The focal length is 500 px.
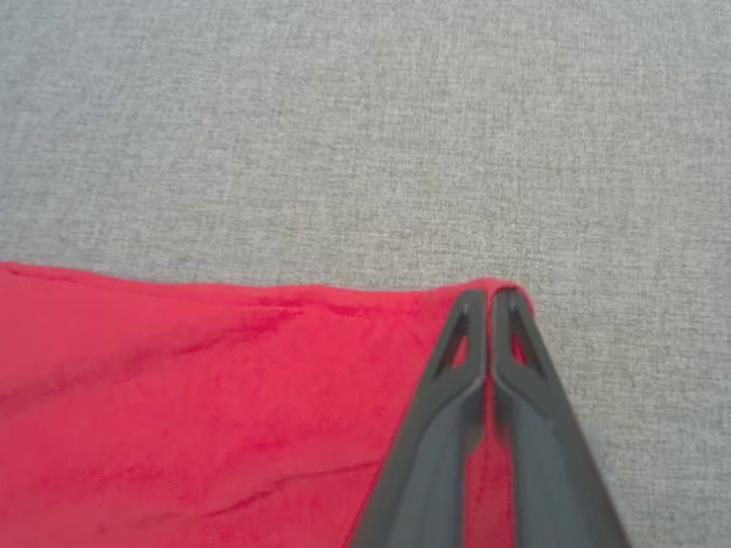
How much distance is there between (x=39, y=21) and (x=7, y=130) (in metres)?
0.05

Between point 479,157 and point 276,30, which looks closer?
point 479,157

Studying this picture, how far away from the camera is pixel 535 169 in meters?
0.16

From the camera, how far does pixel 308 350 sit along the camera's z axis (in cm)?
15.4

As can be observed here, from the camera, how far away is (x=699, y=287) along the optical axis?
140 mm

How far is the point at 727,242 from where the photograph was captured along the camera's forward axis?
0.14 metres

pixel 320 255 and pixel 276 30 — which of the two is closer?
pixel 320 255

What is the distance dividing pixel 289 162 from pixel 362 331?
6.5 cm

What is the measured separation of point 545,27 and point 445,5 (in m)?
0.04

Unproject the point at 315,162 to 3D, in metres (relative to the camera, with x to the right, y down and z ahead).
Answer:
(-0.016, -0.038, 0.175)

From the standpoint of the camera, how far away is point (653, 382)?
0.447 ft

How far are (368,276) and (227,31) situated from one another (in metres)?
0.11

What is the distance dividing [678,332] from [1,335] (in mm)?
206

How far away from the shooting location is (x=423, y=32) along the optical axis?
18.3 centimetres

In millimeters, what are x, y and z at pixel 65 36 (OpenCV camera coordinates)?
(-115, -92, 212)

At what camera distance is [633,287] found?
144mm

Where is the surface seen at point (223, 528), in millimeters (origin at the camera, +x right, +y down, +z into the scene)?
(-38, 70, 147)

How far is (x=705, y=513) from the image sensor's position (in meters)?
0.13

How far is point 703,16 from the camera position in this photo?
0.542 ft

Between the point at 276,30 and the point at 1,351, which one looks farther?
the point at 276,30

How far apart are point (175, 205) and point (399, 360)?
0.305 ft
